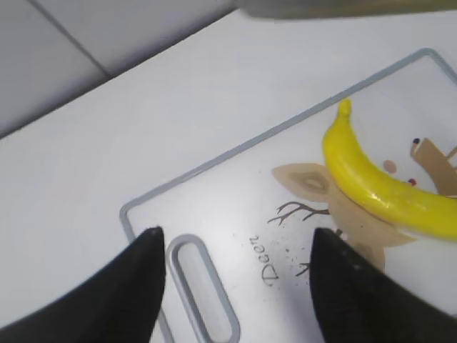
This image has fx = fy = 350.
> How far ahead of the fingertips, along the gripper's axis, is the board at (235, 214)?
approx. 0.203m
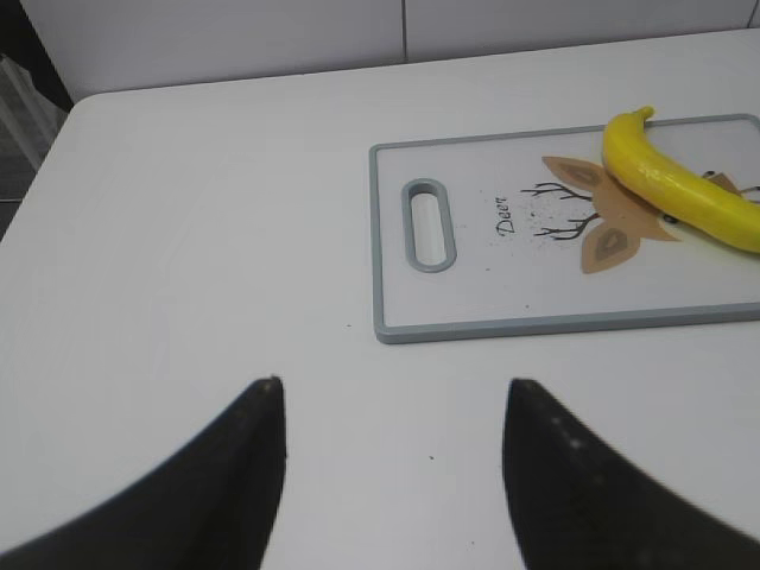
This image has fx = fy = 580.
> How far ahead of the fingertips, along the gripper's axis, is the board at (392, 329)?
approx. 0.282m
